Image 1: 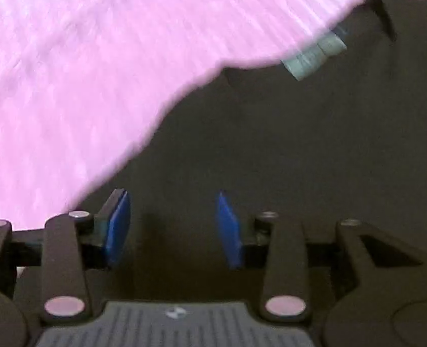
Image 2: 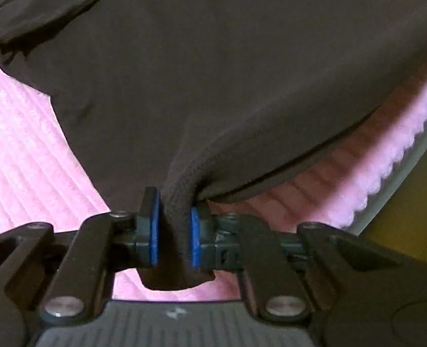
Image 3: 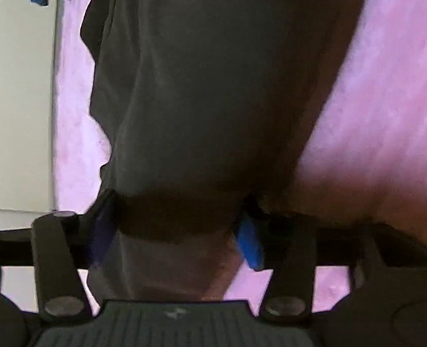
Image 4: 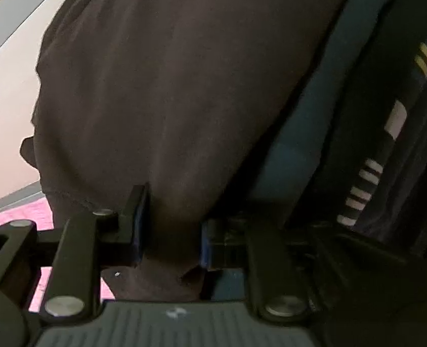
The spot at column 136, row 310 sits 3 inches from the camera.
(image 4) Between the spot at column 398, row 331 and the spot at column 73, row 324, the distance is 2 inches.
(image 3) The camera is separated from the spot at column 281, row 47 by 4 inches.
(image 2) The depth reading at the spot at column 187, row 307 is 3 inches.
